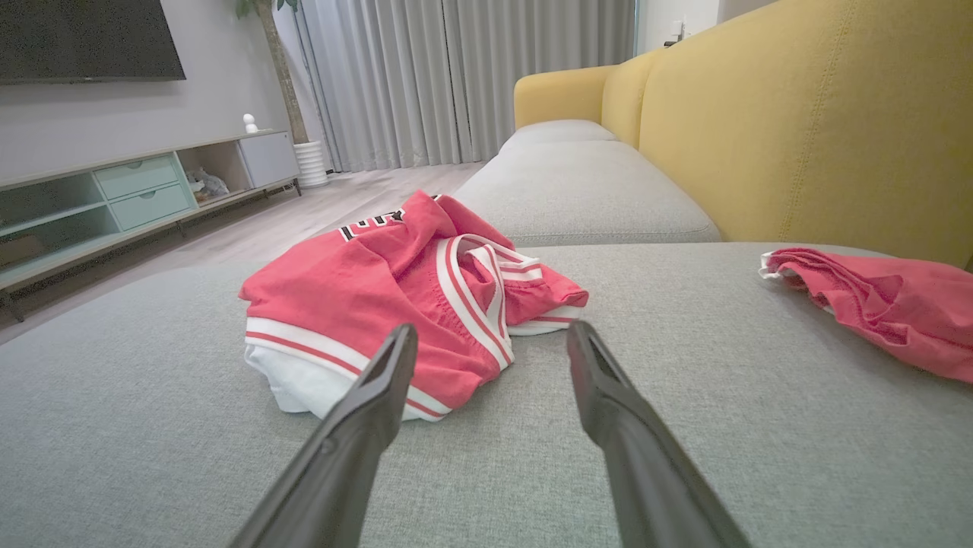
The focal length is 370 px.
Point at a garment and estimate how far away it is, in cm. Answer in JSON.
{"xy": [395, 297], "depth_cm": 22.4}
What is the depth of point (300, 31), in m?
3.411
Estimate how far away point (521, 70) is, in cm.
330.4
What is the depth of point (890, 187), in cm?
47.7
